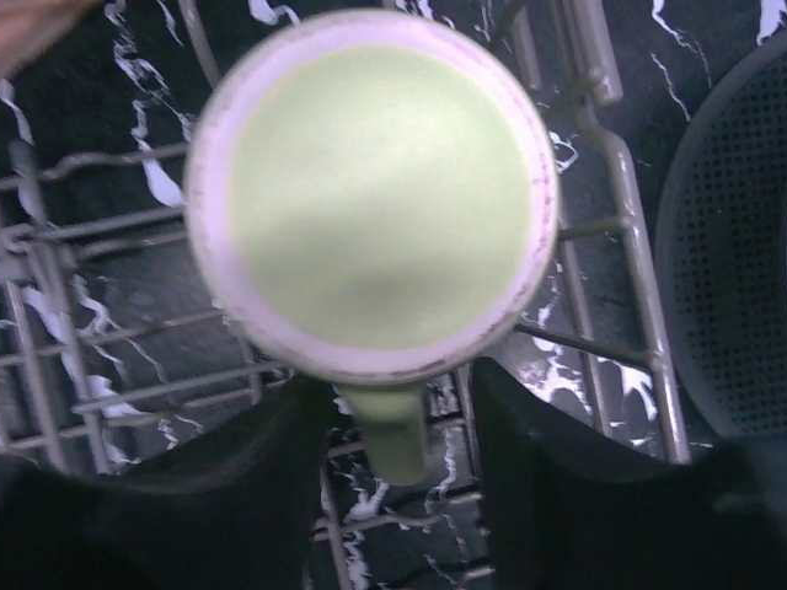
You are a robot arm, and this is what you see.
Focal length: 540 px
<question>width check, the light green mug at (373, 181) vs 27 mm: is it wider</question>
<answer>yes</answer>
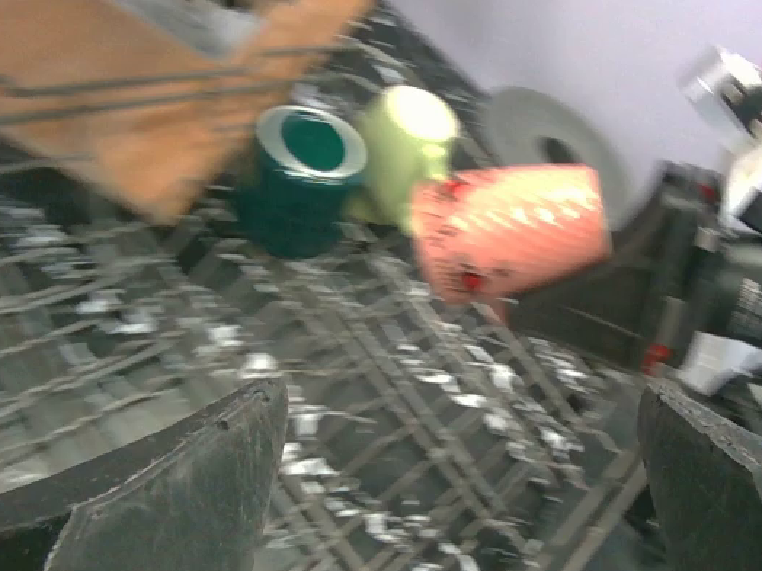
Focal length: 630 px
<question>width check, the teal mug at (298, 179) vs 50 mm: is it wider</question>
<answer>yes</answer>
